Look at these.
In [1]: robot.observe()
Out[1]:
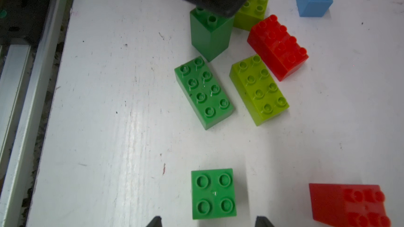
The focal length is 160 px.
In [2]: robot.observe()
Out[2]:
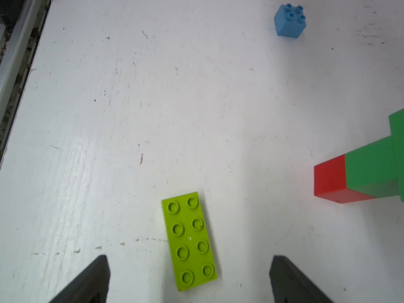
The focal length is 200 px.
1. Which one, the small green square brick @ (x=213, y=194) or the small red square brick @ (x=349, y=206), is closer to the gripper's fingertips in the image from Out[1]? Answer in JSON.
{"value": "small green square brick"}
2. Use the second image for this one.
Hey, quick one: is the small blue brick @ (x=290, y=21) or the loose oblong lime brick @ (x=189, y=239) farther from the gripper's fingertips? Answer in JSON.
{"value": "small blue brick"}
